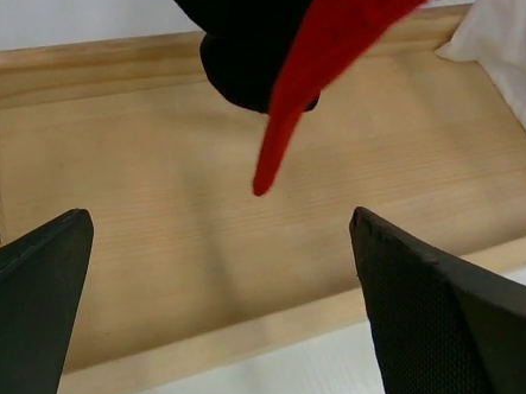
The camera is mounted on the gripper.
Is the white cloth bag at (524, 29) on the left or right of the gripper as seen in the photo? Right for the white cloth bag at (524, 29).
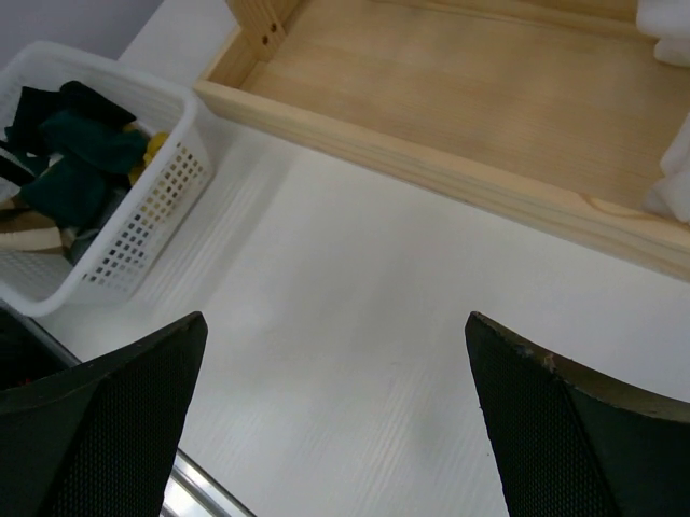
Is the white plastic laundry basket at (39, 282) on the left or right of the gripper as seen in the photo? Left for the white plastic laundry basket at (39, 282).
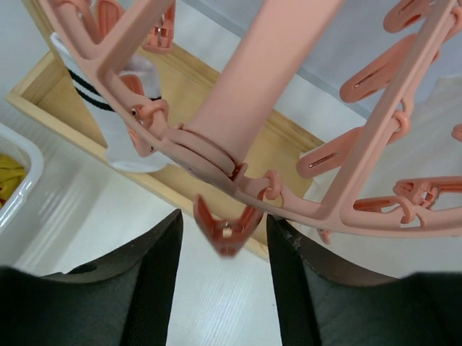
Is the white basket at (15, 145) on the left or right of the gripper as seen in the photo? Left for the white basket at (15, 145).
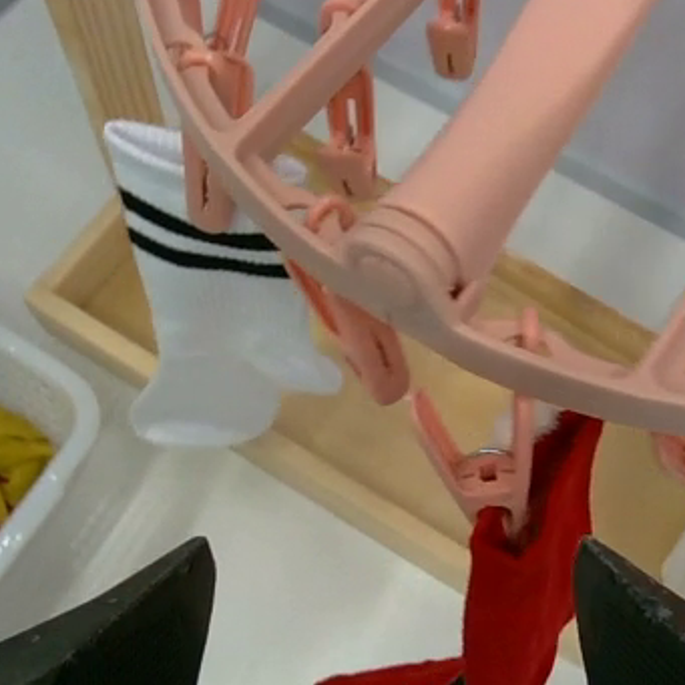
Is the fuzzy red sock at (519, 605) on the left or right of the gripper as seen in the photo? Right for the fuzzy red sock at (519, 605).
